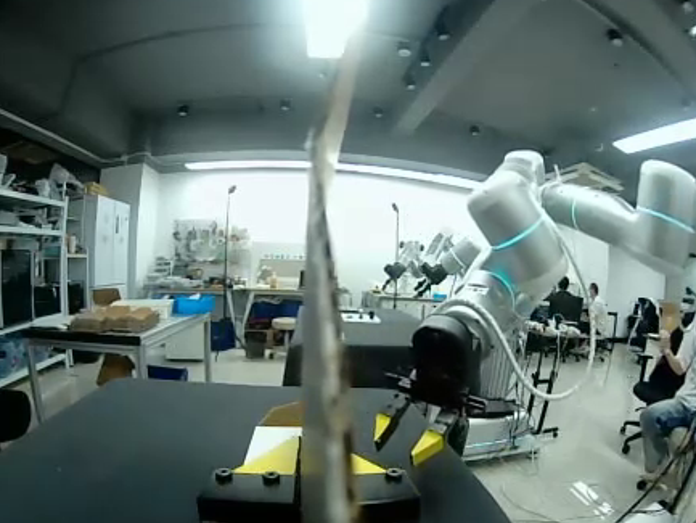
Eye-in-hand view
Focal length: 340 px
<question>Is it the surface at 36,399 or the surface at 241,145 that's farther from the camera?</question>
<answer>surface at 241,145</answer>
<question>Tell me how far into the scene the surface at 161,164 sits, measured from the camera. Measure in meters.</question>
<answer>4.40</answer>
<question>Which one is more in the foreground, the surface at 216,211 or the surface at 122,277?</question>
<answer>surface at 122,277</answer>
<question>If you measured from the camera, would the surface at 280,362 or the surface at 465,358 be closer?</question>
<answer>surface at 465,358</answer>
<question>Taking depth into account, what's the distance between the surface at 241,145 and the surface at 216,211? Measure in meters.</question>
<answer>1.06</answer>
